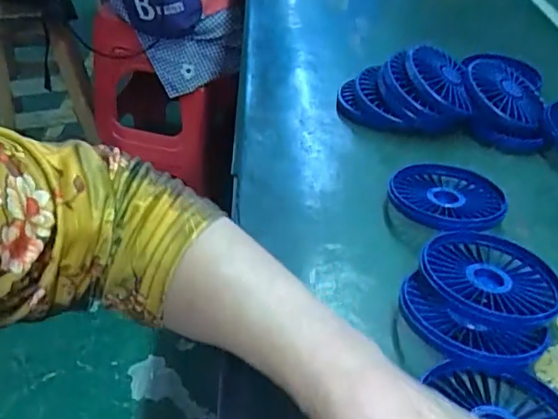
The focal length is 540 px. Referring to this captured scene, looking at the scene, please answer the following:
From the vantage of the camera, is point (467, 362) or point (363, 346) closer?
point (363, 346)

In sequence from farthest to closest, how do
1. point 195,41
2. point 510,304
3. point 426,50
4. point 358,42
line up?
point 195,41 → point 358,42 → point 426,50 → point 510,304

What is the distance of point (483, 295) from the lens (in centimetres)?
34.1

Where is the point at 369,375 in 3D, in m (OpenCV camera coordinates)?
(0.039, 0.071, 0.230)

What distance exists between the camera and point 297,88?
1.864 ft

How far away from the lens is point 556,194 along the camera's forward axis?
45.7cm

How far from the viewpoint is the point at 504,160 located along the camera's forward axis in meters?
0.49

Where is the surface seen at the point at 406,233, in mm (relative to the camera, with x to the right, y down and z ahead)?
(95, 18, 402)

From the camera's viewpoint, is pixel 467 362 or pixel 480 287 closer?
pixel 467 362

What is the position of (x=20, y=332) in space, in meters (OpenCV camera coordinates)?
(-0.526, 0.251, 1.092)

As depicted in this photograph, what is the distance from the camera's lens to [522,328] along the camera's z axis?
0.32 meters

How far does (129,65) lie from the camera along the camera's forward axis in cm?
123.7

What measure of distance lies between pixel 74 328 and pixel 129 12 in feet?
2.25

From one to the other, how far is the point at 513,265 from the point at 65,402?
36.90 inches

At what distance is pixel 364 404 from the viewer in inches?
8.65

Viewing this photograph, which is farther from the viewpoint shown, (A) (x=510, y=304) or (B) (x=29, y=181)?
(A) (x=510, y=304)

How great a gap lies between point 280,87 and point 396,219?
0.721ft

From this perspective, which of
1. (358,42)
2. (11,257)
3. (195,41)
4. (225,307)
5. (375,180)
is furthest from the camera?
(195,41)

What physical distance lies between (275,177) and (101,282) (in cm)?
20.1

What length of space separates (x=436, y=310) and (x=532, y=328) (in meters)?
0.06

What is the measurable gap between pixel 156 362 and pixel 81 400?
0.16 m

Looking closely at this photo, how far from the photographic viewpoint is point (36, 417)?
3.258 feet

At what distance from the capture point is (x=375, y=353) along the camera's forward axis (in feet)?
0.79
